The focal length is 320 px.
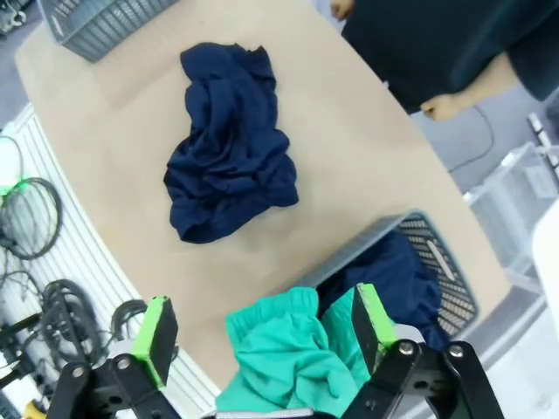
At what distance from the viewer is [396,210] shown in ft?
1.77

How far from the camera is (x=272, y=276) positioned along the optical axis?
21.47 inches

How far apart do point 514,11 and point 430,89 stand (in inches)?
12.52

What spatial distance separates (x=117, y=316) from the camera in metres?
0.69

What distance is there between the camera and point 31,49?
1.758ft

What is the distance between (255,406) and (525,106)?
6.712ft

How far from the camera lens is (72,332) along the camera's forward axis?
64.7cm

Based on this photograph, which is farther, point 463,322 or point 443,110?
point 443,110

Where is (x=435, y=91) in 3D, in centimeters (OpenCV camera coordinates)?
(35.3, -28.6, 62.1)

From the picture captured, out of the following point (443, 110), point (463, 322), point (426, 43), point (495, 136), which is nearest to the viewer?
point (463, 322)

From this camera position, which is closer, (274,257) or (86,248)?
(274,257)

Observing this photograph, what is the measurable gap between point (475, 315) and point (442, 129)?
4.176 ft

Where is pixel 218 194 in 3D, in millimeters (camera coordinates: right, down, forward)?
(-99, -38, 512)

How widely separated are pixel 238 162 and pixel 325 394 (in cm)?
33.8

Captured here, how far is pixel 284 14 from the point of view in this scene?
1.732ft

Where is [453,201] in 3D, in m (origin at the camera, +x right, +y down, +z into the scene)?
(0.329, -0.031, 0.538)

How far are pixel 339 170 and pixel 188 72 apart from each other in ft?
1.06

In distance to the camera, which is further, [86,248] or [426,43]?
[86,248]

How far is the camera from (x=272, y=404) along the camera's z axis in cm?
33.9

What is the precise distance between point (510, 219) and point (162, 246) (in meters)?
1.62

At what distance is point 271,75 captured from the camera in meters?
0.51

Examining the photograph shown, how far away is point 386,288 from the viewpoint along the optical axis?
391 mm

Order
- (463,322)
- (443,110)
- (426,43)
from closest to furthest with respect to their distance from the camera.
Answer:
(463,322)
(426,43)
(443,110)
